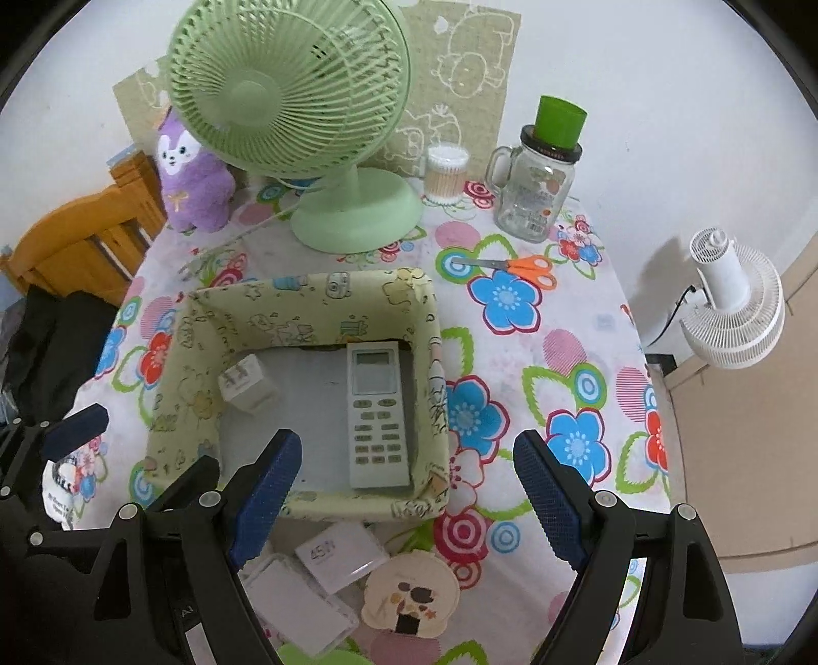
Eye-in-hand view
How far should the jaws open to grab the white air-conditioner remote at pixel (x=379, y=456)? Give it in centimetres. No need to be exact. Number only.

4

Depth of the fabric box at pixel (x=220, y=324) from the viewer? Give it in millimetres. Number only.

237

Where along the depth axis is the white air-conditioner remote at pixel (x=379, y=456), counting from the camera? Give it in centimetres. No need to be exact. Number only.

22

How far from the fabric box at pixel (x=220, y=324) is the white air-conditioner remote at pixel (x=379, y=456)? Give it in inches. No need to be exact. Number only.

7

